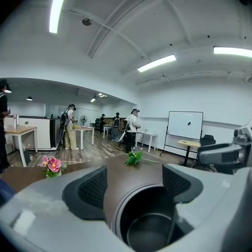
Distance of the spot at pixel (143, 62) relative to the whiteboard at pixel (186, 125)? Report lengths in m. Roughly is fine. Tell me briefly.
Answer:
The distance is about 2.7 m.
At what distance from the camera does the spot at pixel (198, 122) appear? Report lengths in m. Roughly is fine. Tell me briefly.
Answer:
The spot at pixel (198, 122) sits about 1.7 m away.
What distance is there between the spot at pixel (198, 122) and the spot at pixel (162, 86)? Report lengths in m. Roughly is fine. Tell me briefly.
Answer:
Best guess: 2.1 m.
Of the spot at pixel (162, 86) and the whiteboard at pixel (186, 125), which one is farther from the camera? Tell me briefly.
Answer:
Looks like the spot at pixel (162, 86).
